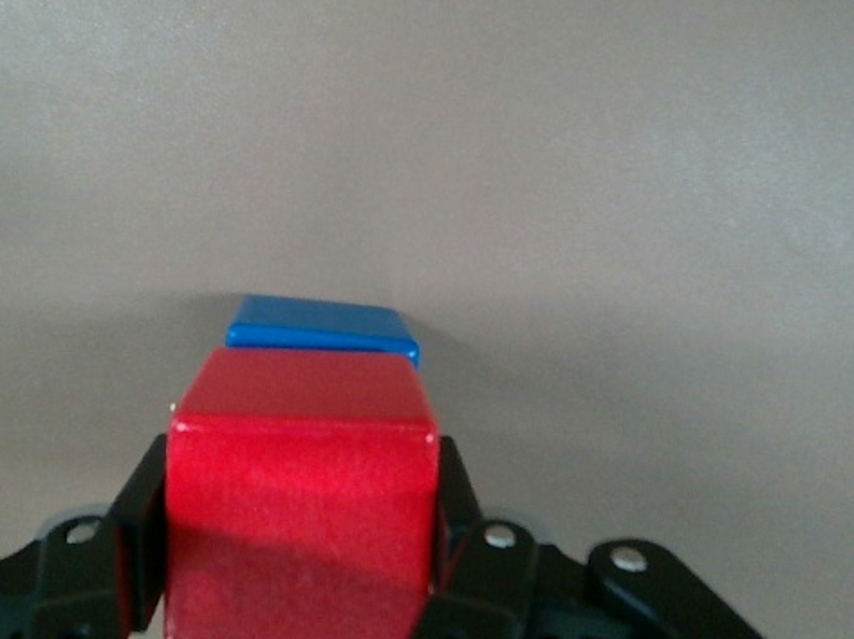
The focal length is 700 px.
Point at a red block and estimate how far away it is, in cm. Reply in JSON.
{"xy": [302, 509], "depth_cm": 12.7}
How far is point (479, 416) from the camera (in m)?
0.231
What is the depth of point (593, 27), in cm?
22.5
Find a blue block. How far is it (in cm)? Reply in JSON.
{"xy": [320, 329], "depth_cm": 18.5}
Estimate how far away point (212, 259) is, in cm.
22.2
